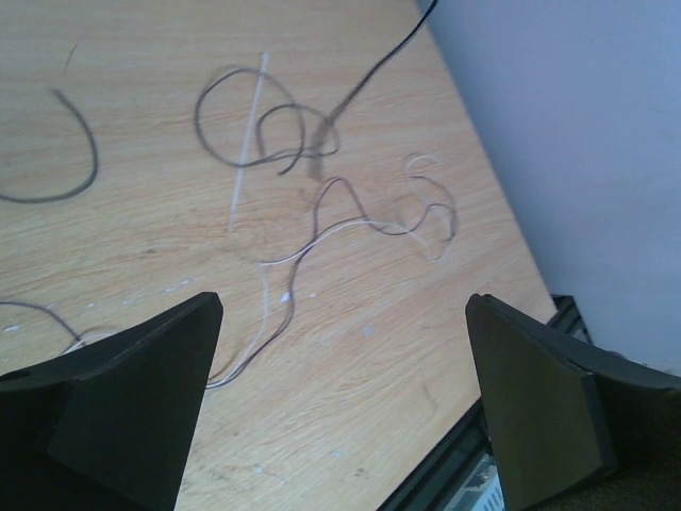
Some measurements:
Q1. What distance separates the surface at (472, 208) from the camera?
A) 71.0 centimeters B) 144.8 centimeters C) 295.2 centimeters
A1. A)

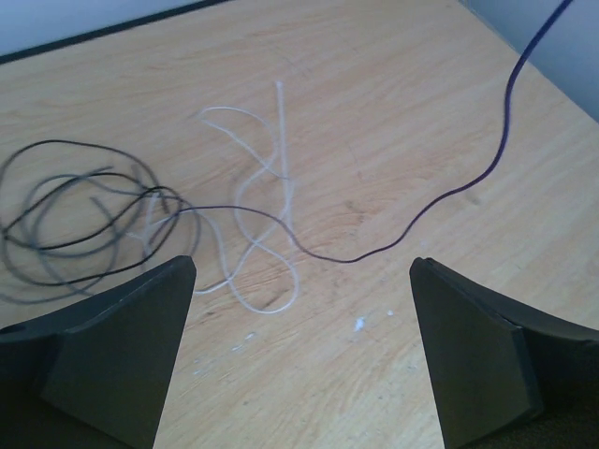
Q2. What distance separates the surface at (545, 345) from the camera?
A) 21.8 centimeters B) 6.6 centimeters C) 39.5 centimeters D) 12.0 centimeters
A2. B)

